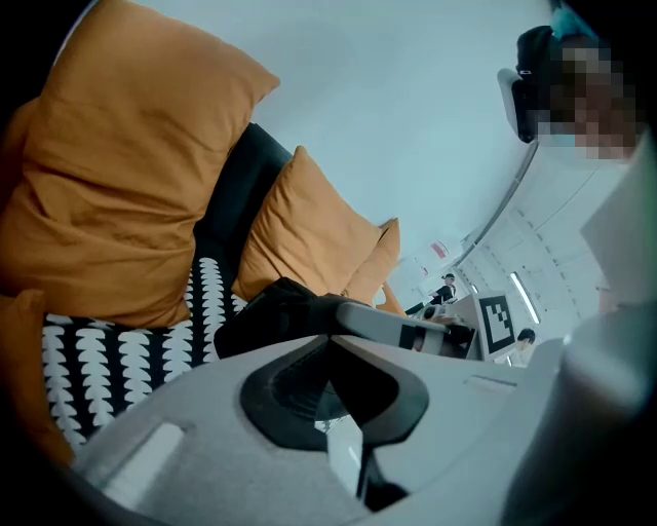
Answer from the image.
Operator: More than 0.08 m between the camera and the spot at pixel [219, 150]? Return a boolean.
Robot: true
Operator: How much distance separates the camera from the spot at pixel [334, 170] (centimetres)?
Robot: 47.1 cm
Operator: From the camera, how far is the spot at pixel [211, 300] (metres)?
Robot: 0.273 m
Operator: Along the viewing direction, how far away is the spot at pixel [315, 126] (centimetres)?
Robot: 33.6 cm
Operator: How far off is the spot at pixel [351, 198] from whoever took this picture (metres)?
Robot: 0.611 m
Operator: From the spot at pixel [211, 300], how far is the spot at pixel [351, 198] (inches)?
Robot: 23.1 in
